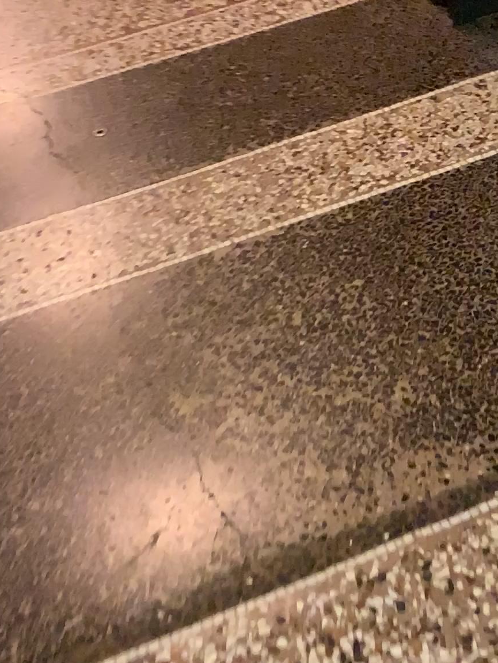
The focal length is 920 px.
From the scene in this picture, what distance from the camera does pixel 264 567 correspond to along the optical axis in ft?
4.30

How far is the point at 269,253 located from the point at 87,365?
0.42 metres

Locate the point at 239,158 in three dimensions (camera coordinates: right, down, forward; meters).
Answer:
(-0.02, -0.39, 2.05)

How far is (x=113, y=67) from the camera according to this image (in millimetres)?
2434

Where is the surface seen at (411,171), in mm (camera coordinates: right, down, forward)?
(344, -340, 1945)

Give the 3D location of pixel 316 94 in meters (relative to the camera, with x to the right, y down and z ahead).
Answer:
(0.16, -0.57, 2.21)

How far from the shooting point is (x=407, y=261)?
1.74 meters

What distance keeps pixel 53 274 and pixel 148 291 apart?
0.22 metres

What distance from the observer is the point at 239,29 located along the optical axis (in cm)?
251

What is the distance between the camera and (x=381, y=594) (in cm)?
126

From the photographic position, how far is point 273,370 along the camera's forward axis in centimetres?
158

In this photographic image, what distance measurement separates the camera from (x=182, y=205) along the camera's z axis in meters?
1.95

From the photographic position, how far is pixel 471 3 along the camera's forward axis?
2.31m

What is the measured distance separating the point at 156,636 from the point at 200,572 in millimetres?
111

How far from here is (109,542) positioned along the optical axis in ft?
4.48

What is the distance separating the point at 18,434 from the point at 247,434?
1.27 ft
